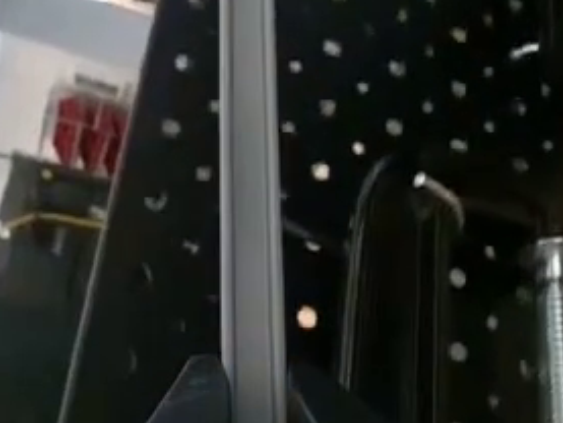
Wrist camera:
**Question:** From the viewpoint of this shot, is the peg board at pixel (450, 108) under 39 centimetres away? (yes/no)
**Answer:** Yes.

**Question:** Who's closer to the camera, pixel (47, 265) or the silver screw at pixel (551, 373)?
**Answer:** Weighing pixel (47, 265) against the silver screw at pixel (551, 373) for camera distance, the nearer is the silver screw at pixel (551, 373).

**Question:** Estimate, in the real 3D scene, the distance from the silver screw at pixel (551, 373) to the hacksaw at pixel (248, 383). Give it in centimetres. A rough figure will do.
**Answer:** distance from the silver screw at pixel (551, 373) to the hacksaw at pixel (248, 383) is roughly 13 centimetres

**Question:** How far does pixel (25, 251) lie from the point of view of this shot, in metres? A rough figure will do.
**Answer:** Along the camera's viewing axis, pixel (25, 251) is 2.77 metres out.

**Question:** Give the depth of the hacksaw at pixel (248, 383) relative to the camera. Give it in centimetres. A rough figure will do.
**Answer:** The camera is separated from the hacksaw at pixel (248, 383) by 9 centimetres.

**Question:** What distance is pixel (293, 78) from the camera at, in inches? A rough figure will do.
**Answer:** Measured from the camera, pixel (293, 78) is 9 inches away.

